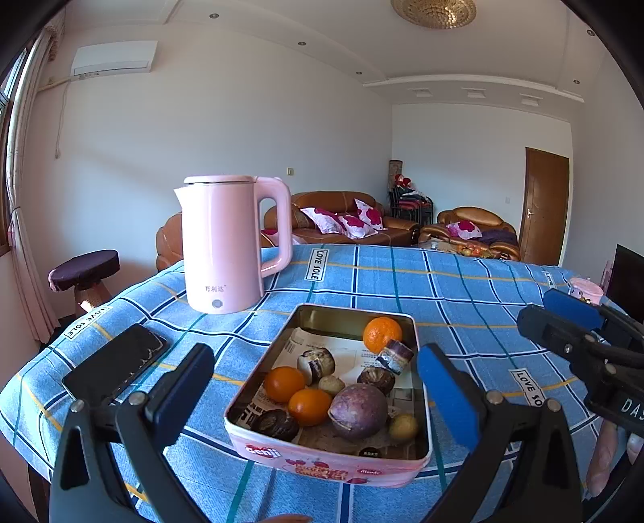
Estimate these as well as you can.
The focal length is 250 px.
Operator: Which is more close to camera, the pink tin box at (306,463) or point (286,208)?
Robot: The pink tin box at (306,463).
Operator: Is the black phone at (117,364) nearer to the point the photo was taken from than the purple passion fruit at (357,410)?
Robot: No.
Operator: Give the depth of the pink kettle at (230,246) relative to the camera.
Robot: Approx. 13.9 in.
Operator: Taking 7 in as the threshold, is the small jar at (395,356) beyond it from the camera?
Robot: Yes.
